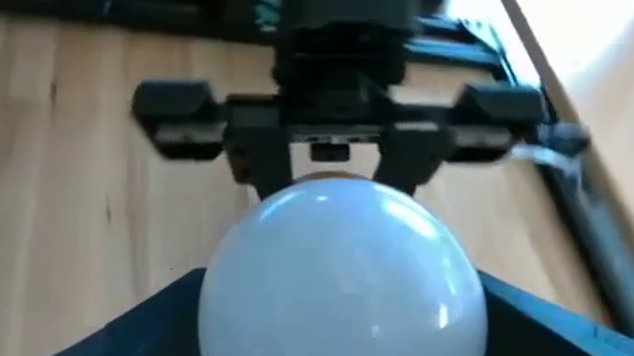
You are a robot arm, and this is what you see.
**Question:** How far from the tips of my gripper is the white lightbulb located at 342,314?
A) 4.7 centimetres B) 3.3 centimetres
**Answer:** B

